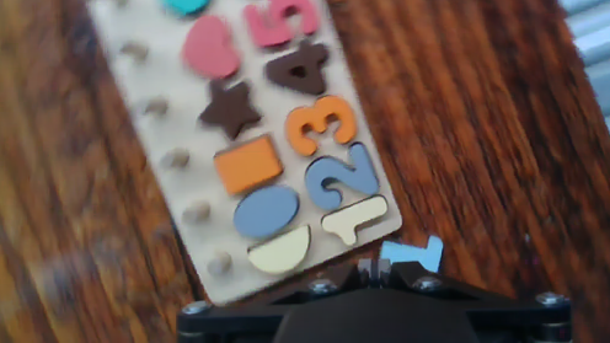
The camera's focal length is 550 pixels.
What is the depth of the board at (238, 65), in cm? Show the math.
Real size ≈ 13.8 cm
Edge pixels: (127, 107), (334, 31)
Apparent size = sqrt((334 - 127)^2 + (107 - 31)^2) = 221 px
Distance from the camera = focal length * real size / apparent size = 550 * 13.8 / 221 = 34.3 cm
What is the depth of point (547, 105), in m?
0.395
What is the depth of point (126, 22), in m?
0.369
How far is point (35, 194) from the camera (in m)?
0.381
